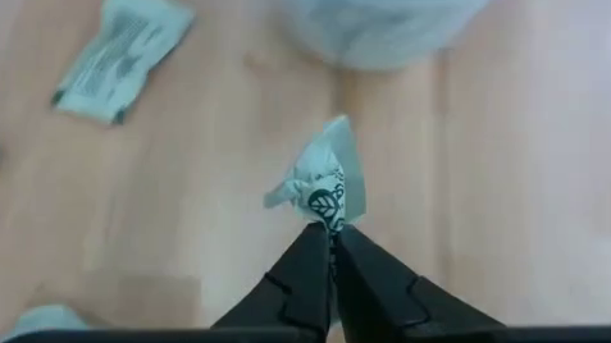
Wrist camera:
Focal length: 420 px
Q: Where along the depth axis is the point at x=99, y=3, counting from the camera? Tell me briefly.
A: It's roughly 17.6 centimeters from the lens.
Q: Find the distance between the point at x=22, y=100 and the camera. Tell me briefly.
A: About 16.3 centimeters.
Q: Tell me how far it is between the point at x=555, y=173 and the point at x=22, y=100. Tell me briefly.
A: Straight line: 21.4 centimeters.
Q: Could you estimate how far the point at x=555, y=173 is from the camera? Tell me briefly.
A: Roughly 16.7 centimeters from the viewpoint.
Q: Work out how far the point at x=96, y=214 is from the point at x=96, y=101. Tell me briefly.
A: That's roughly 4.3 centimeters.
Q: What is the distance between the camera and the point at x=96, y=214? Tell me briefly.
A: That's 15.4 centimeters.
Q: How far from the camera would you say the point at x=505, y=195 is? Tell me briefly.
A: Its depth is about 16.4 centimeters.
